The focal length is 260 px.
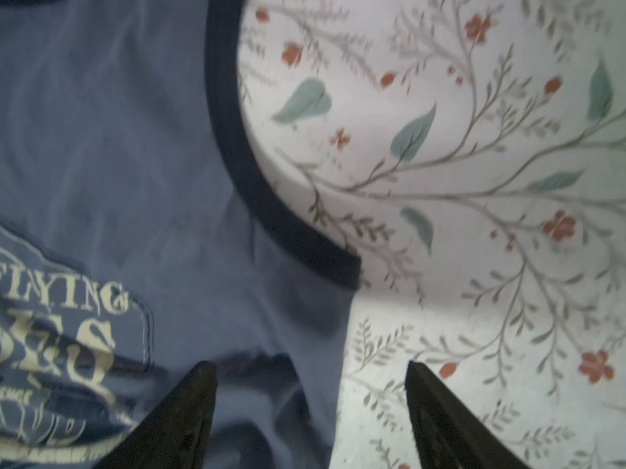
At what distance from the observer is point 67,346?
6.10 inches

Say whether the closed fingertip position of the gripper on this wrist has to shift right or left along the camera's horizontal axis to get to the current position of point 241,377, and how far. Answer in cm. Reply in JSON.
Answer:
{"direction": "left", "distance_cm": 4.1}

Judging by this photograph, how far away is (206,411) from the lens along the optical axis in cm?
8.9

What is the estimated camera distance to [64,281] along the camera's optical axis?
151 millimetres

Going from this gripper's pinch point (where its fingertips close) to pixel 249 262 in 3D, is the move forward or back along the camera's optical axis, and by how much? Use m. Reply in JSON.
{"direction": "forward", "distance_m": 0.051}

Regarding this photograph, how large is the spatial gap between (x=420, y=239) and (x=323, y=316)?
67 mm

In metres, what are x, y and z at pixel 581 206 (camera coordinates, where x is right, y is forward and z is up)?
(0.143, 0.141, 0.014)

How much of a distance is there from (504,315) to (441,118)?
0.349ft

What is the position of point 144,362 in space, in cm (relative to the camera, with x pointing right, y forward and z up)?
(-9.8, 15.3, -7.0)

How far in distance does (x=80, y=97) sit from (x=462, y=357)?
0.251 metres

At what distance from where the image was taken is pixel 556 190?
14.0 centimetres

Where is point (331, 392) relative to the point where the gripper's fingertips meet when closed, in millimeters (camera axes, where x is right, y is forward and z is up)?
(11, 56, -35)

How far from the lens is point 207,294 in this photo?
0.148m

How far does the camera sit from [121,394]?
0.155 metres

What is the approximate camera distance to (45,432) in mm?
160

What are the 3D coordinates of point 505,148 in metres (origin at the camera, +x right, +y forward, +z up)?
(0.102, 0.139, 0.043)

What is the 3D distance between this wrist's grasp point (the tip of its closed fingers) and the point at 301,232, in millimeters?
71

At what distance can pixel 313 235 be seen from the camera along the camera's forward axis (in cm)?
14.6

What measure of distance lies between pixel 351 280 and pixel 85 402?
172 millimetres

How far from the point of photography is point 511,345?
148 millimetres

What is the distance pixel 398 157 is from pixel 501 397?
0.139 meters

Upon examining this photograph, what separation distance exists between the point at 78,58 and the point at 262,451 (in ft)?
0.753
